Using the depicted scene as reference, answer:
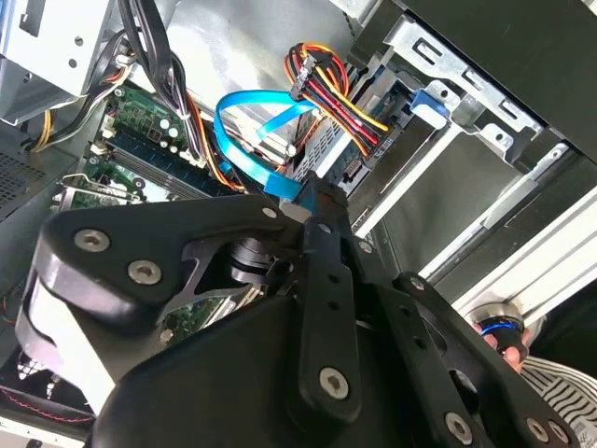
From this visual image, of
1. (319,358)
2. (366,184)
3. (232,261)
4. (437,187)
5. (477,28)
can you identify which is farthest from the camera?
(437,187)

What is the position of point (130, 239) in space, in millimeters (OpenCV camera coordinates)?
(-35, 4, 76)

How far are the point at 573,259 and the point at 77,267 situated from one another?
1.618 ft

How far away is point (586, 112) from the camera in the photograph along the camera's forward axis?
150 mm

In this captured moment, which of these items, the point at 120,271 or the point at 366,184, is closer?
the point at 120,271

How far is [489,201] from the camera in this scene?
0.197 meters

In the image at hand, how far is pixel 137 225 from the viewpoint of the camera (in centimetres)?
8.1

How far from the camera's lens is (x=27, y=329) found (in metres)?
0.075

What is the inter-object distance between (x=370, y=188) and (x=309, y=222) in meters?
0.086

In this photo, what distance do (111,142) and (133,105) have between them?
0.122ft

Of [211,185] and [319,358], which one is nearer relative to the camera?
[319,358]

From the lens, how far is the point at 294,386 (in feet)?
0.203

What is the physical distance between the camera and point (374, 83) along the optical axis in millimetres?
194

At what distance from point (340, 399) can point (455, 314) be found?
64mm

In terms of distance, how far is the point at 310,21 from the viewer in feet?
0.945

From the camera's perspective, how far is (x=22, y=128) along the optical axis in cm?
32.8

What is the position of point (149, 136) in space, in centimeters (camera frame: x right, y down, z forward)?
(-12.6, -7.3, 31.7)

